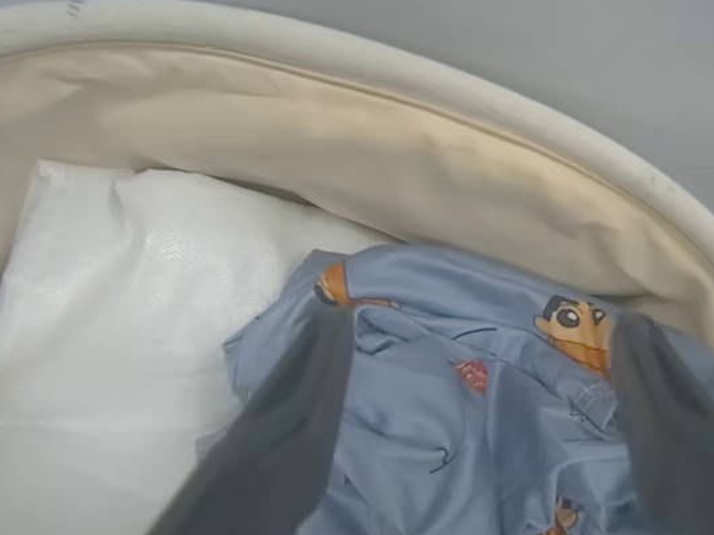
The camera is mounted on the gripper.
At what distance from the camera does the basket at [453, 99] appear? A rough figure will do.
22 centimeters

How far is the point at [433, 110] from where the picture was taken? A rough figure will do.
23 centimeters

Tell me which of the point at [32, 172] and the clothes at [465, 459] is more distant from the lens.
the point at [32, 172]

